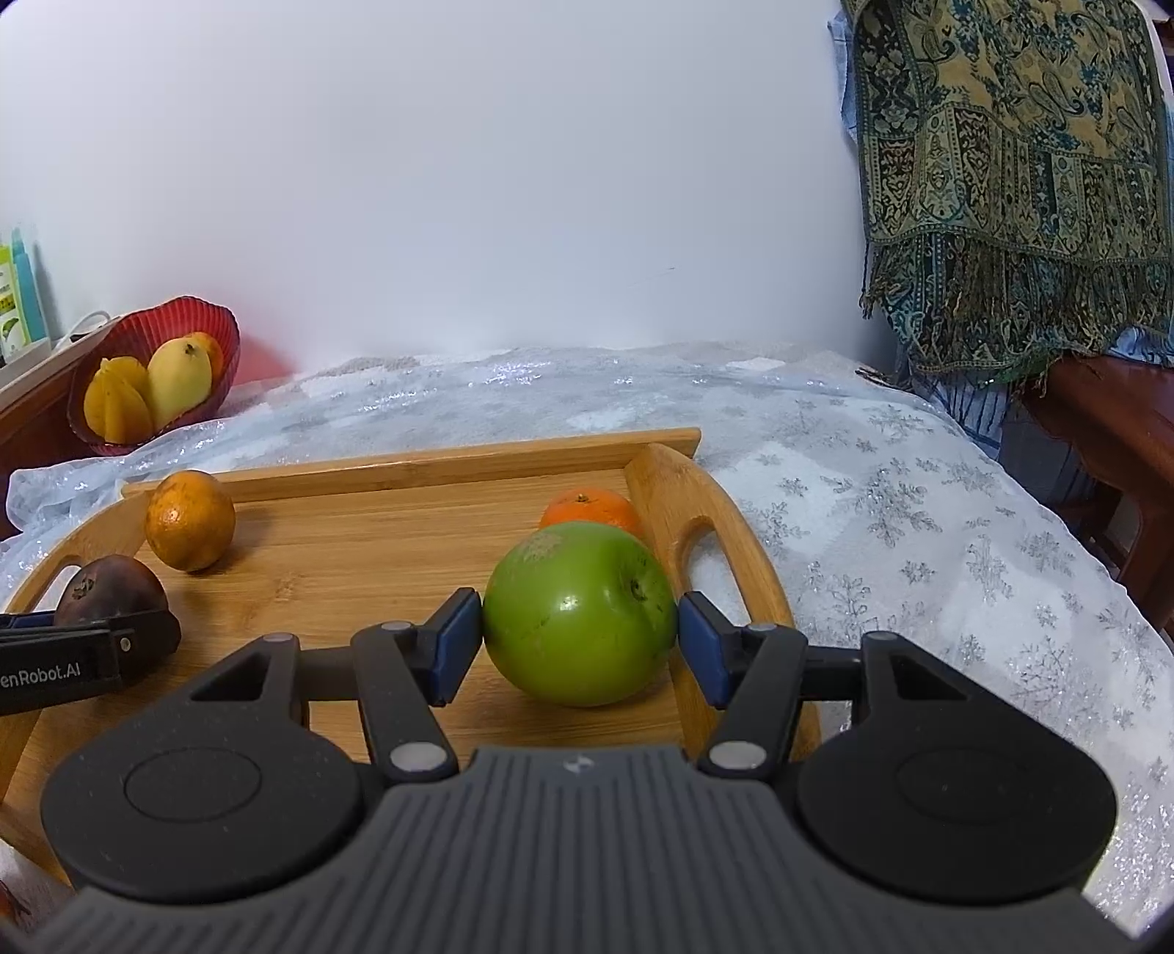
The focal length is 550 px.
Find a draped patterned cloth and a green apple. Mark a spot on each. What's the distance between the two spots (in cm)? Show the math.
Draped patterned cloth: pixel (996, 286), depth ≈ 43.7 cm
Green apple: pixel (580, 610), depth ≈ 12.0 cm
Difference in the image plane ≈ 49.9 cm
Depth difference = 43.7 - 12.0 = 31.7 cm
Total distance = sqrt(difference in the image plane^2 + depth difference^2) = sqrt(49.9^2 + 31.7^2) = 59.1 cm
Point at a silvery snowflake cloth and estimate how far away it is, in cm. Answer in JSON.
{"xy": [886, 521], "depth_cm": 26.4}
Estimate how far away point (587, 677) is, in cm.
11.9
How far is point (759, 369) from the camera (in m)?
0.474
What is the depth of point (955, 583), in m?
0.218
